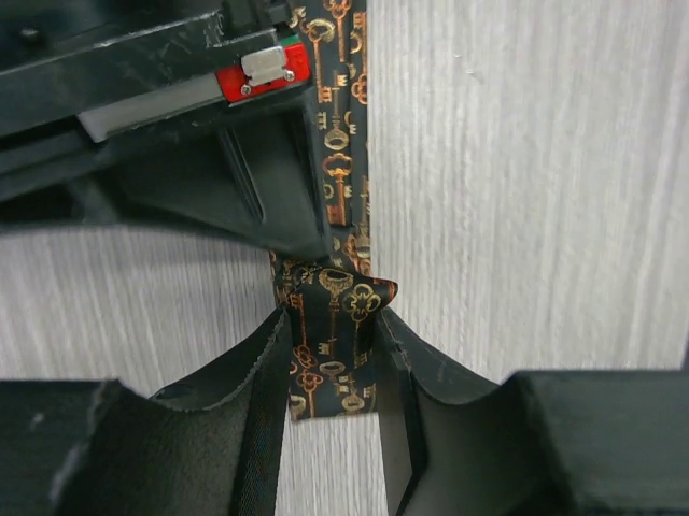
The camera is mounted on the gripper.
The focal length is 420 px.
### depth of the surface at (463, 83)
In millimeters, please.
172

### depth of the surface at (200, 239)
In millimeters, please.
181

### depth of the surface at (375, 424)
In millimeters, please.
210

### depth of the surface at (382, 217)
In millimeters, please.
184

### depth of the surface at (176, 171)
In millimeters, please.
117

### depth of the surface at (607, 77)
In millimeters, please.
175

